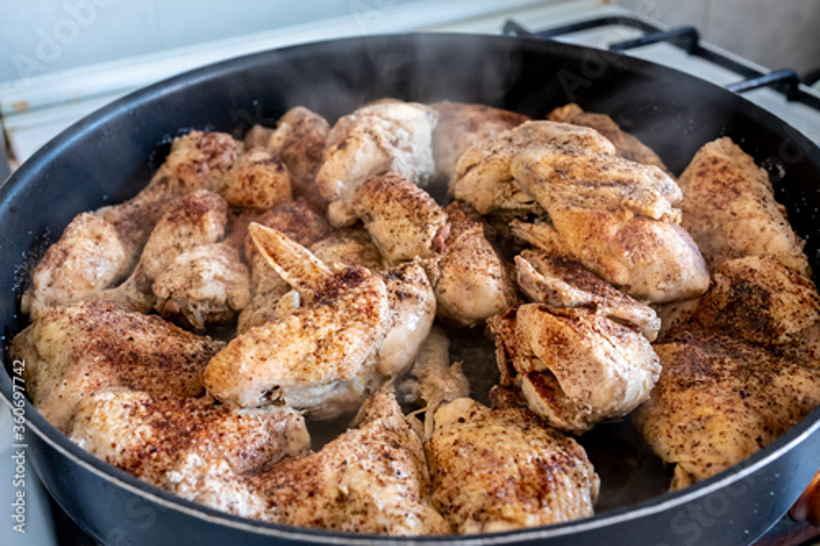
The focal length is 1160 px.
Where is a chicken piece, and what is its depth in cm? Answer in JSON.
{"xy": [333, 482], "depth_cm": 48.8}
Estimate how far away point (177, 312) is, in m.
0.588
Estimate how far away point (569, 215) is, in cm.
56.7
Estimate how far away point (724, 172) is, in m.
0.619
